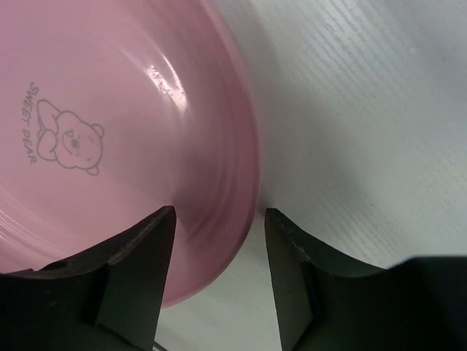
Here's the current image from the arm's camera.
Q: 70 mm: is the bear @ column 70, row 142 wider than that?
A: No.
